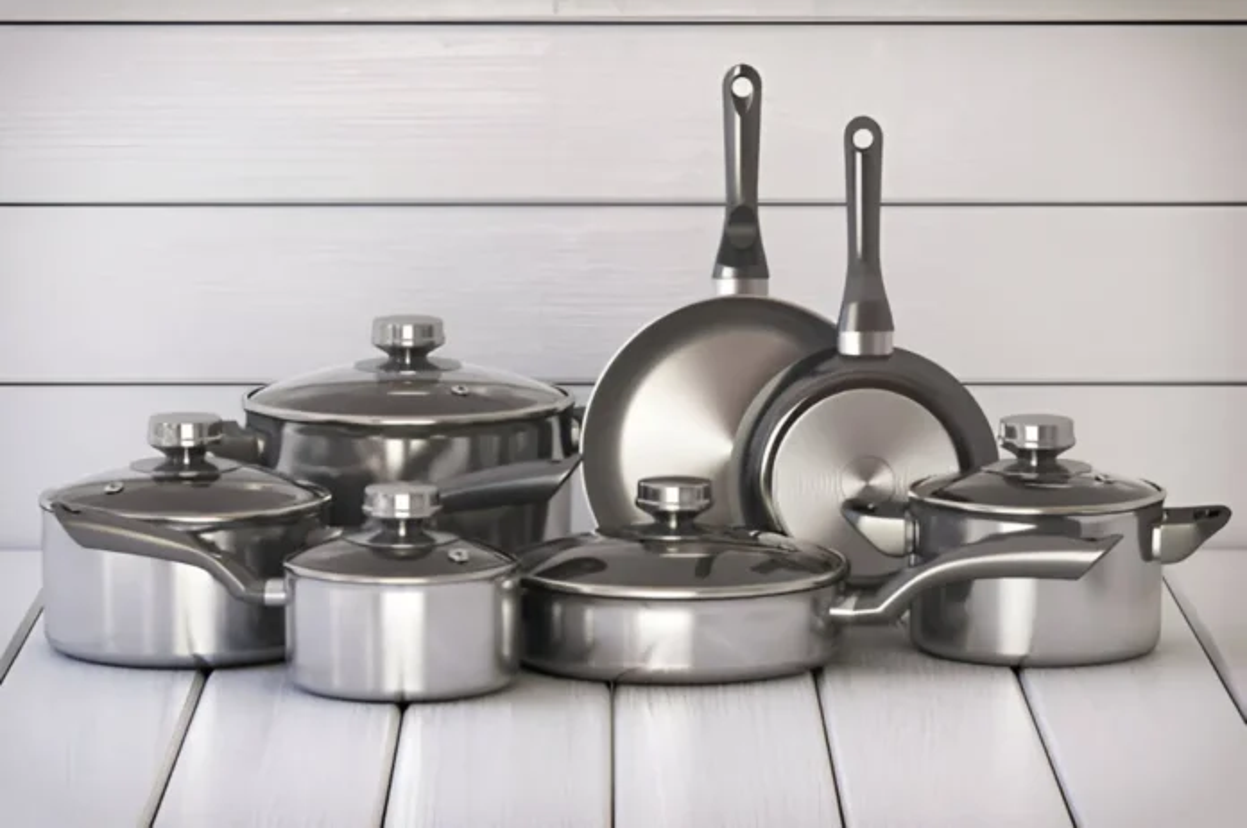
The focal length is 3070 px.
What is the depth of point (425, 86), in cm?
283.4
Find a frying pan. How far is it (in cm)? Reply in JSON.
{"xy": [853, 404], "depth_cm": 252.1}
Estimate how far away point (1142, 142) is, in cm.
284.9
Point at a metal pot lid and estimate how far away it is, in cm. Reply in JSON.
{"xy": [678, 552], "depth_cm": 228.5}
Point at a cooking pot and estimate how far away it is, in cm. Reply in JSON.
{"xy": [724, 595], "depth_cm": 223.8}
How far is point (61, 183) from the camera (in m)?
2.84
